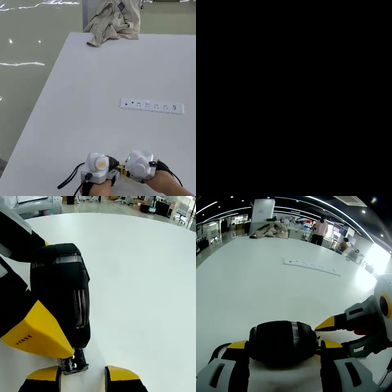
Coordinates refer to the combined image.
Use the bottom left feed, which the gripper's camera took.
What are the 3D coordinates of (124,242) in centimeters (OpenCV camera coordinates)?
(6.6, -12.6, 31.3)

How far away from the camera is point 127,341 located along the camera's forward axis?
150mm

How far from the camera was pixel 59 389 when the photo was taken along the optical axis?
0.073m

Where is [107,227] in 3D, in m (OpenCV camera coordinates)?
(0.032, -0.195, 0.367)

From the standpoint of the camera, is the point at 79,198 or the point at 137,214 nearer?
the point at 137,214

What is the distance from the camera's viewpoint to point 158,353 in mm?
144

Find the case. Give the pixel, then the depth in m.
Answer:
(63, 291), 0.094 m

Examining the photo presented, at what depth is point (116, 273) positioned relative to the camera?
8.95 inches

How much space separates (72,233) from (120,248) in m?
0.128

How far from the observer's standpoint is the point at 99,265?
0.236 meters

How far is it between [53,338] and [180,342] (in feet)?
0.552

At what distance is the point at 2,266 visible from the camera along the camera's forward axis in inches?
2.27

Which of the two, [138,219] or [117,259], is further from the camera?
[138,219]

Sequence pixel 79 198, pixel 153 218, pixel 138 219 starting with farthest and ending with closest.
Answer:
1. pixel 79 198
2. pixel 153 218
3. pixel 138 219

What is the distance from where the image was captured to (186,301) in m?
0.210

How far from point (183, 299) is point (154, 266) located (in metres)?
0.090

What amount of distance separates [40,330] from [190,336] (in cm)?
20.1

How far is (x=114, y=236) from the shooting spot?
32.8cm
